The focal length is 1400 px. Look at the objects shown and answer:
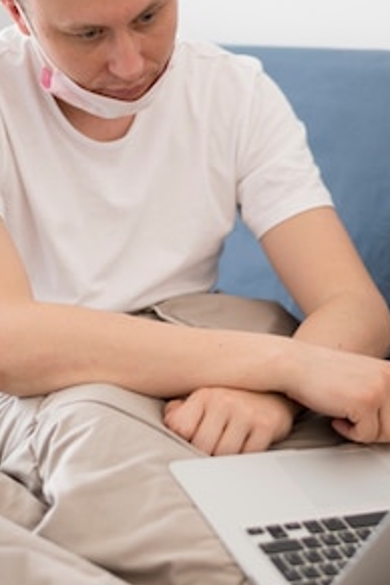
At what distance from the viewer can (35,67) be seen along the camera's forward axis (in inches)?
62.5

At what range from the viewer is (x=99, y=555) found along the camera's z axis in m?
1.13

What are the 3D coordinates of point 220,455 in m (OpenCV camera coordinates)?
(0.02, 0.15, 1.29)

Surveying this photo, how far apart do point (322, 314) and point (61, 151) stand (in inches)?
13.6

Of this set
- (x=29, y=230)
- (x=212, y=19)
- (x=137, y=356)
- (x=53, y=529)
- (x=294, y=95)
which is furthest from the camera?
(x=212, y=19)

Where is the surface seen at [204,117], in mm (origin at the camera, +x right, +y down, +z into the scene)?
(11, -204, 1645)

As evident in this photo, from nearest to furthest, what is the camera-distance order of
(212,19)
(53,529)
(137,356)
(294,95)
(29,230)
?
(53,529), (137,356), (29,230), (294,95), (212,19)

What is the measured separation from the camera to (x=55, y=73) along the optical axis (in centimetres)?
150

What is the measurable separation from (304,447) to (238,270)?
665 mm

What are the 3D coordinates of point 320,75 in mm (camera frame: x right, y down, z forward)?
(181, -312, 2020)

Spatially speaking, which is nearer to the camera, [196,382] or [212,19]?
[196,382]

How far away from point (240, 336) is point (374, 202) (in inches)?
21.4

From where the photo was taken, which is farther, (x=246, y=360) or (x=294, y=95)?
(x=294, y=95)

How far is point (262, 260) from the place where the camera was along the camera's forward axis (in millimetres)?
1983

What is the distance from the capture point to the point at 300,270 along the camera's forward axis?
5.32ft

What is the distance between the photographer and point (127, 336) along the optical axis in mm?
1352

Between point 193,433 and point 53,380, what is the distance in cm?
15

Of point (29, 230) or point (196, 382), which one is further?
point (29, 230)

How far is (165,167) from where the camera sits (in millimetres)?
1626

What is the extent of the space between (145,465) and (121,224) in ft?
1.54

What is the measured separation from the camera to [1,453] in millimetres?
1314

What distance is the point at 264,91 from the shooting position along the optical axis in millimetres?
1692

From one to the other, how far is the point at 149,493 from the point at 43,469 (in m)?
0.11
